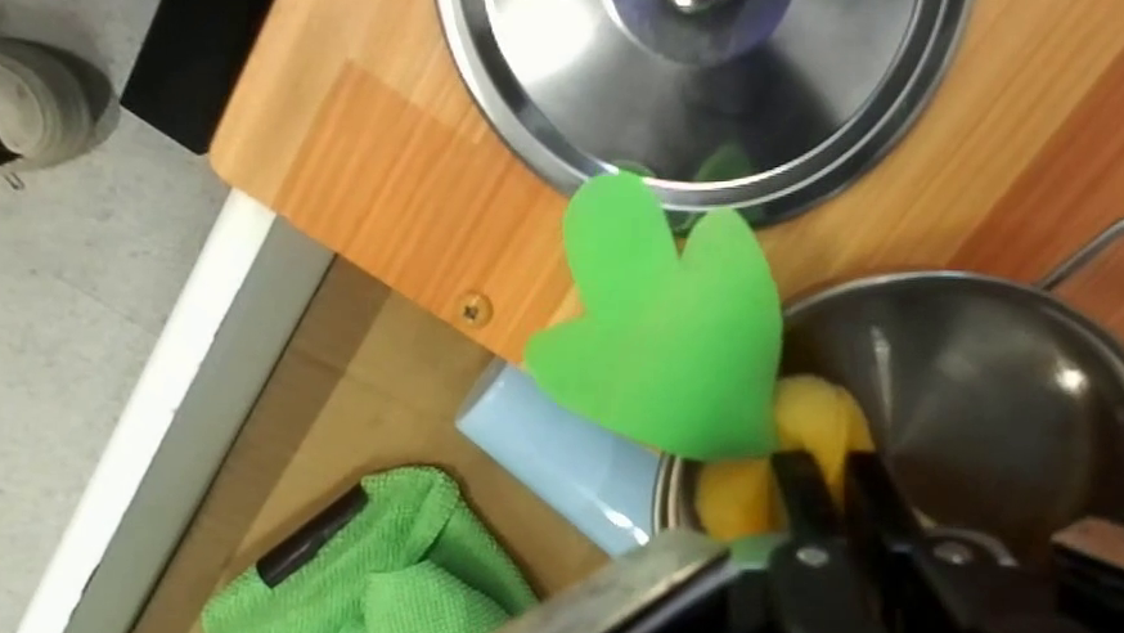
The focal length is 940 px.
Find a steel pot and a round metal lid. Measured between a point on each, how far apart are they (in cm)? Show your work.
Steel pot: at (1020, 411), depth ≈ 17.8 cm
Round metal lid: at (728, 70), depth ≈ 17.8 cm
Offset across the image ≈ 8.5 cm
Depth offset = 17.8 − 17.8 = 0.0 cm
Straight-line distance = √(offset across the image² + depth offset²) = √(8.5² + 0.0²) = 8.5 cm
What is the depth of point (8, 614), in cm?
96.6
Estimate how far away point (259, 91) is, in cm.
18.7
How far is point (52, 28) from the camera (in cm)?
74.3
